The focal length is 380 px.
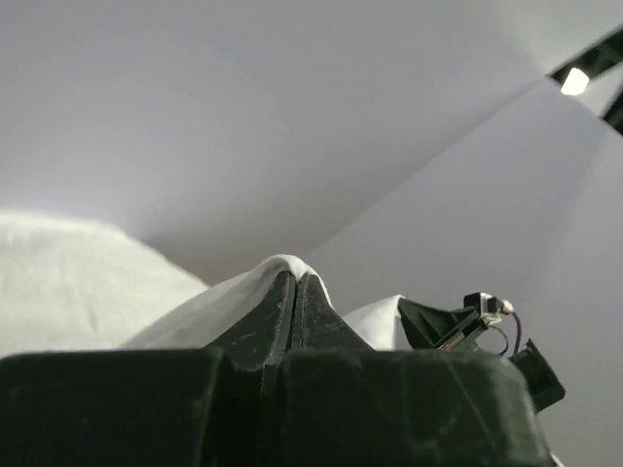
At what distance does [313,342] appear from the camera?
0.080 metres

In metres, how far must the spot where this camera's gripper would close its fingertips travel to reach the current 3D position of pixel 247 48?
0.318

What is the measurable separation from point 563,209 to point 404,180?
0.354 m

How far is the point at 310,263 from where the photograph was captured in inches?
40.02

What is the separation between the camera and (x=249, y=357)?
0.231 feet

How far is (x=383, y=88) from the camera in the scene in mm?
559

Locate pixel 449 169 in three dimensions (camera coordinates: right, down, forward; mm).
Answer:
(327, -168, 921)

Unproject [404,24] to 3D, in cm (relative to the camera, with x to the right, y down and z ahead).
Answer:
(11.2, -26.6, 46.8)

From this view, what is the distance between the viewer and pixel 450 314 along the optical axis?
547 mm

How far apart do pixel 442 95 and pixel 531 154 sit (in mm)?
346

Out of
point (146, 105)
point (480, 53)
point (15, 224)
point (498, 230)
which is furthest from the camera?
point (498, 230)

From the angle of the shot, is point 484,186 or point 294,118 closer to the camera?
point 294,118

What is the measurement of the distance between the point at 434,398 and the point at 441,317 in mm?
549

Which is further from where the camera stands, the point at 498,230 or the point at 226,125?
the point at 498,230

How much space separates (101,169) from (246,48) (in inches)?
8.26

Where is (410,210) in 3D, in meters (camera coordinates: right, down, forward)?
(0.237, -0.070, 0.939)

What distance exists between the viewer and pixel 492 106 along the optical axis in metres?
0.836

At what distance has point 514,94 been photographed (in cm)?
84.5

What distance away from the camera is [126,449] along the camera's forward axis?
0.029 meters

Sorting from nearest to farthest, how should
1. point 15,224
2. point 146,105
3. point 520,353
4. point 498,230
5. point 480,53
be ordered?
point 146,105, point 15,224, point 520,353, point 480,53, point 498,230

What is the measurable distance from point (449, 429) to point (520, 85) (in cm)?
96.5

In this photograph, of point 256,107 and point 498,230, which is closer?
point 256,107

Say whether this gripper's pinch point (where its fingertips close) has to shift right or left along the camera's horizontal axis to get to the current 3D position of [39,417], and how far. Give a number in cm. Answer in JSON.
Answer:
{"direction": "left", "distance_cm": 1.6}

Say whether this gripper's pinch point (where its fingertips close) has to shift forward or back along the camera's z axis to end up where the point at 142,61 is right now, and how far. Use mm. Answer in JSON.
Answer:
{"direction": "forward", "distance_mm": 190}

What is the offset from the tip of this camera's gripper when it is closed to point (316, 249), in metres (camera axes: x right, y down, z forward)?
(0.013, 0.012, 0.863)

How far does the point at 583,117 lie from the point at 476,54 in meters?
0.420

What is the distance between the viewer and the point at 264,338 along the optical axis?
0.083 m
